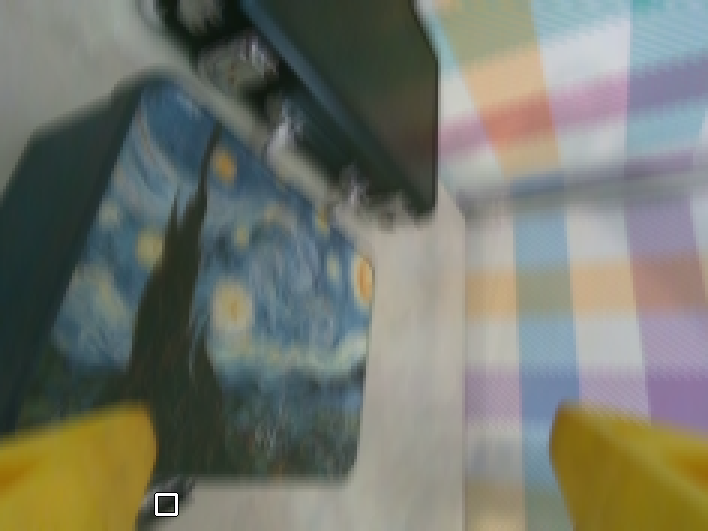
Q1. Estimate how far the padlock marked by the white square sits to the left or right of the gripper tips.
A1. Left 7.7 centimeters.

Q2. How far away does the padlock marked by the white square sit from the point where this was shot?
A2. 18.2 centimeters.

